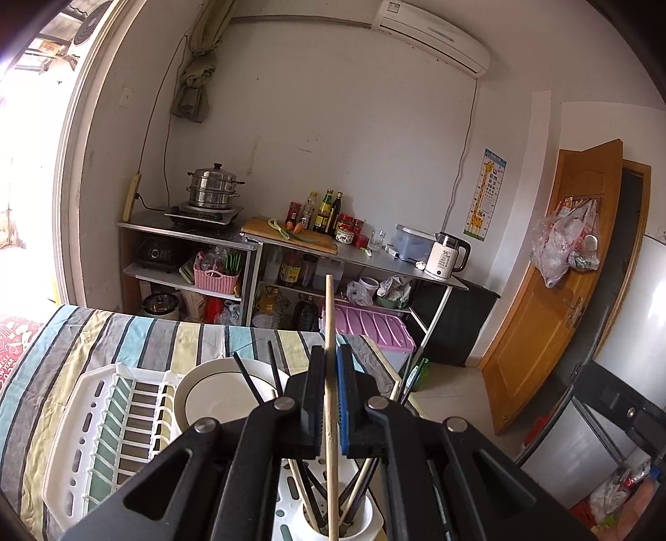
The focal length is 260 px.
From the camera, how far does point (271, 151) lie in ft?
4.353

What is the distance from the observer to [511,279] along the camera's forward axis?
1611 millimetres

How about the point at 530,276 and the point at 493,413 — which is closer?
the point at 493,413

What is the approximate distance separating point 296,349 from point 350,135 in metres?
1.346

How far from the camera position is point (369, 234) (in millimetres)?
1550

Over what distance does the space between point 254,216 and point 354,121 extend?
839 millimetres

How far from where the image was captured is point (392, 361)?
136.4 centimetres

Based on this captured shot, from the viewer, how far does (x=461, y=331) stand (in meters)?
1.751

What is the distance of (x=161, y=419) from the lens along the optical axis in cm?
24.5

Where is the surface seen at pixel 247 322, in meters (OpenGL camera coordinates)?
(-0.414, -0.186, -1.255)

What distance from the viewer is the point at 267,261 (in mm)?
1410

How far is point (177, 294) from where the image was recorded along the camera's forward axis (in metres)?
1.317

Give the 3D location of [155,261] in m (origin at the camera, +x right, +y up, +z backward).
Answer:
(-0.894, 0.127, -1.102)

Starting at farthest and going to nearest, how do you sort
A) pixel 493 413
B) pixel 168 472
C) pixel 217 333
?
pixel 493 413 → pixel 217 333 → pixel 168 472

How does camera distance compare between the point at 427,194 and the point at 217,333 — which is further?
the point at 427,194

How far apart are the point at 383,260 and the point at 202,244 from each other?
943mm

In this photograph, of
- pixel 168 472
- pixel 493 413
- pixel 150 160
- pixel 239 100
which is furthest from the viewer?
pixel 493 413

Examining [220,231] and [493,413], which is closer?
[220,231]

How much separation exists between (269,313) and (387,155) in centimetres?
120.1

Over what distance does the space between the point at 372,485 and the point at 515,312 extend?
1.982 metres

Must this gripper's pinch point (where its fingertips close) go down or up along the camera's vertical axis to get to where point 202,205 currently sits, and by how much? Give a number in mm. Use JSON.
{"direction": "up", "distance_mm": 422}

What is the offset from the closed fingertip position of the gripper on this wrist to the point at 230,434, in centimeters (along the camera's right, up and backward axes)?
(-3.0, -1.1, 6.5)

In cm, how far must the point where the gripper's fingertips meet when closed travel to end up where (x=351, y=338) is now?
46.5

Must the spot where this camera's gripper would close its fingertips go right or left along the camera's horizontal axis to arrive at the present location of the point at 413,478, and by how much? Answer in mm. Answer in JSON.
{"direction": "right", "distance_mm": 21}

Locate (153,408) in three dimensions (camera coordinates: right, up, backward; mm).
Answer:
(-237, -165, -257)

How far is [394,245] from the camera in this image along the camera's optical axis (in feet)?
5.062

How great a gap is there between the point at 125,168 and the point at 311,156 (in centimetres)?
103.1
